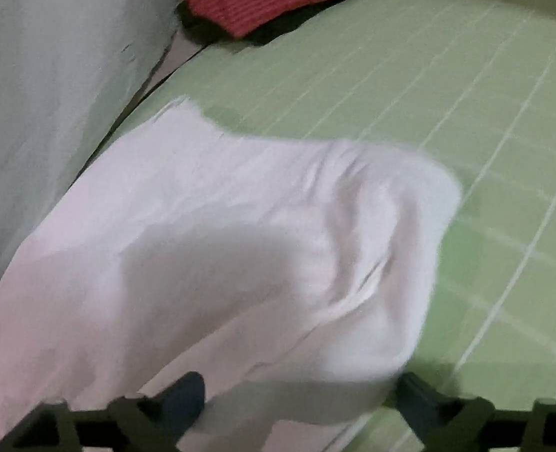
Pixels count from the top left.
[request] At what distance from the camera does the surface at 49,294 appear?
[reply] 33.6 centimeters
[request] The surface at 397,122 from the surface at 514,157, distance?
[reply] 9.0 centimeters
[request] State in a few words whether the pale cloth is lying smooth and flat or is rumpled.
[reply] Rumpled, with raised folds
[request] Distance of the pink garment at 216,250 from the lens?
[reply] 23.1 centimeters
[request] Quick one: the green grid mat at 520,149 or the surface at 91,280, which is farther out from the camera?
[reply] The surface at 91,280
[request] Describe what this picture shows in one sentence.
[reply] A pale pink-white cloth lies on a green surface marked with a light grid, with dark gripper fingers at the bottom edge and a red and black item at the top.
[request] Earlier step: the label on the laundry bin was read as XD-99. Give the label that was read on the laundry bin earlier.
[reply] The label on the laundry bin was read as XD-99.
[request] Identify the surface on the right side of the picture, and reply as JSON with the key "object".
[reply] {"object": "green mat with a light grid"}
